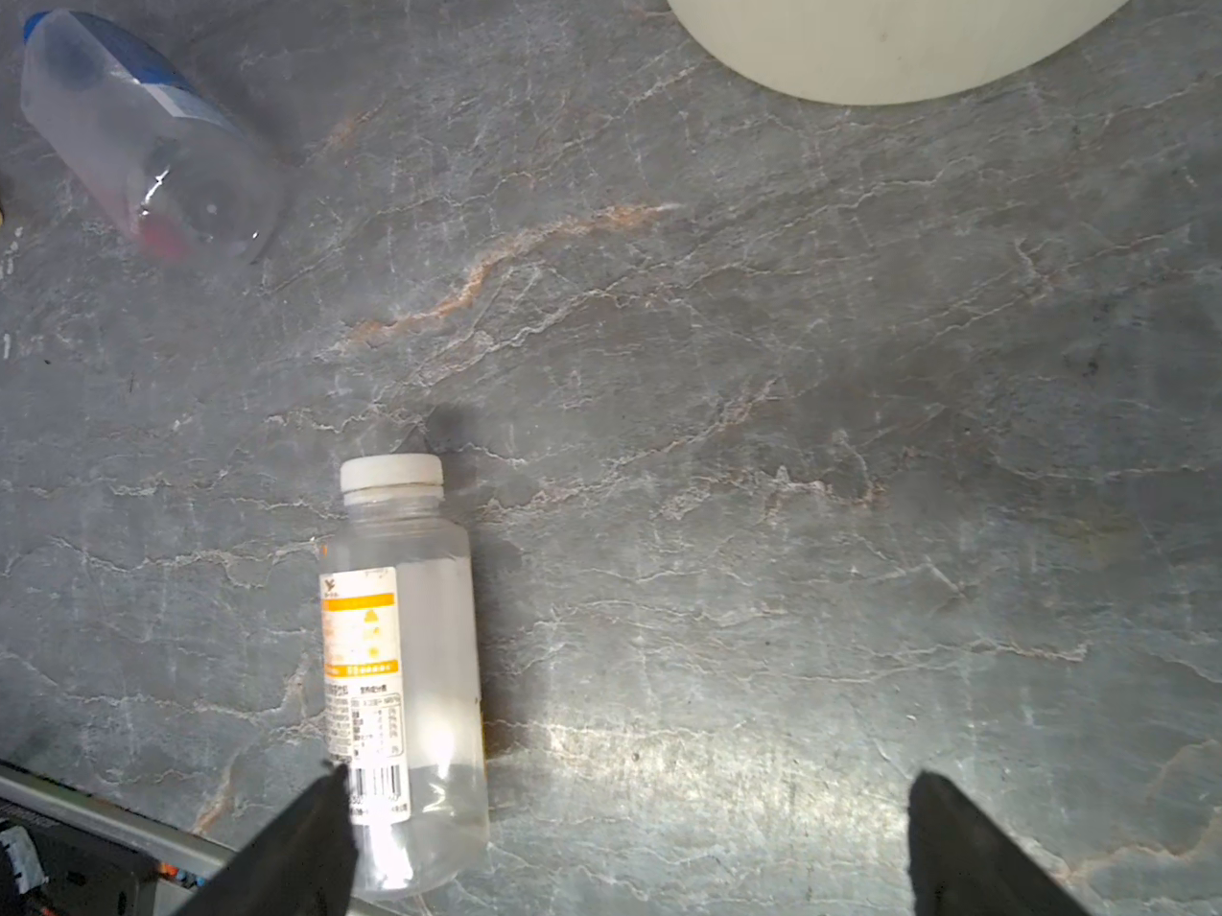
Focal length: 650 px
Which half of the photo could you skip when looking for the white-capped bottle @ (404, 721), left or right?
Right.
To turn away from the white cap @ (411, 470), should the wrist camera pan right or left?
Right.
After exchanging the two side halves of this picture, would the right half contain the white cap @ (411, 470)?
Yes.
